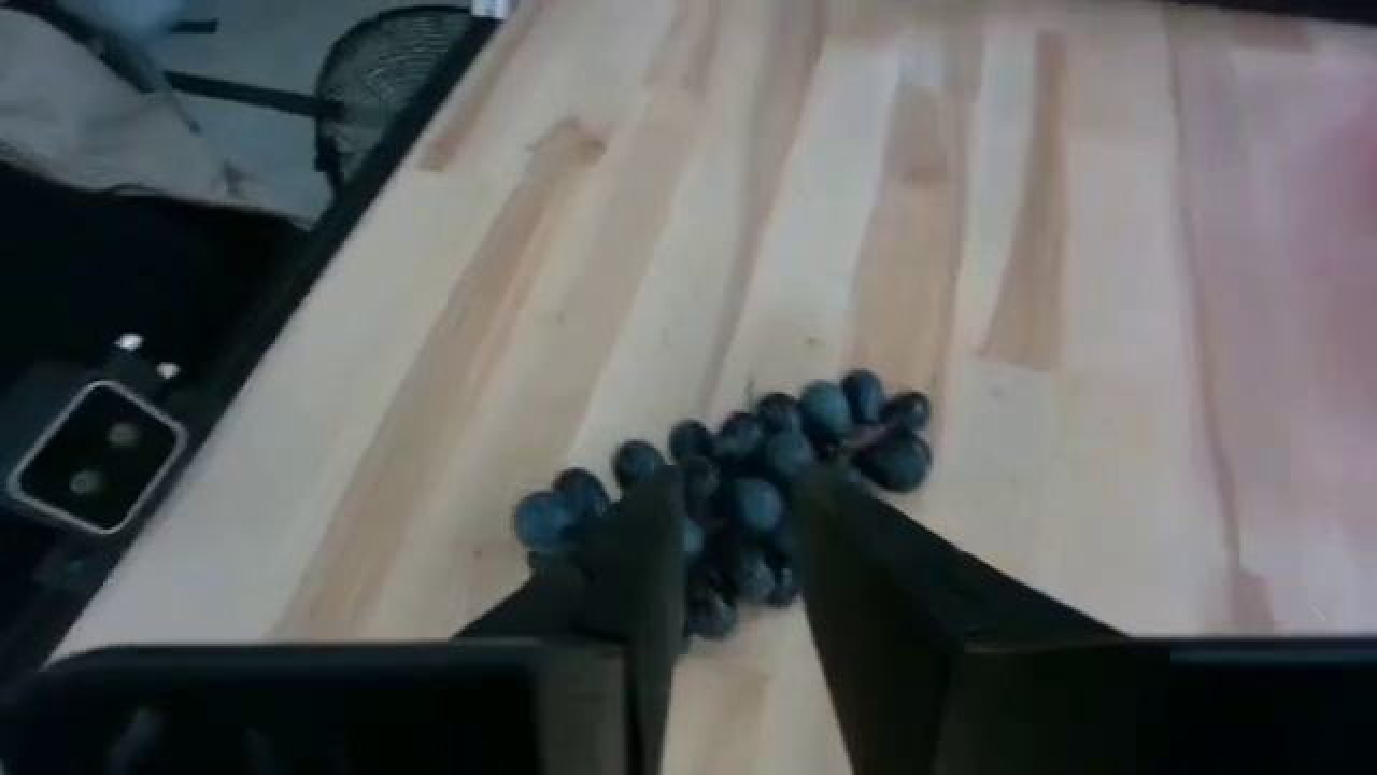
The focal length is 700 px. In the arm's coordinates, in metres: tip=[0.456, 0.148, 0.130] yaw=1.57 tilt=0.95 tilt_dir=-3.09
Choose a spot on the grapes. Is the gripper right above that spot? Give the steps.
Grapes: at (732, 517)
Spot straight below the gripper: (752, 675)
Error right in the picture: about -0.005 m
Error up in the picture: about 0.038 m
Picture right, in the arm's axes = (cos(yaw), sin(yaw)) = (cos(1.57), sin(1.57)) = (0.001, 1.000)
Picture up, in the arm's axes = (-sin(yaw), cos(yaw)) = (-1.000, 0.001)
Move = error right * picture right + error up * picture up = -0.005 * (0.001, 1.000) + 0.038 * (-1.000, 0.001) = (-0.038, -0.005) m
Goal = tip + move = (0.456, 0.148) + (-0.038, -0.005) = (0.418, 0.143) m
Distance to move = sqrt((-0.038)^2 + (-0.005)^2) = 0.038 m
Lined up (within 0.02 m)? 0.038 >= 0.02, so no
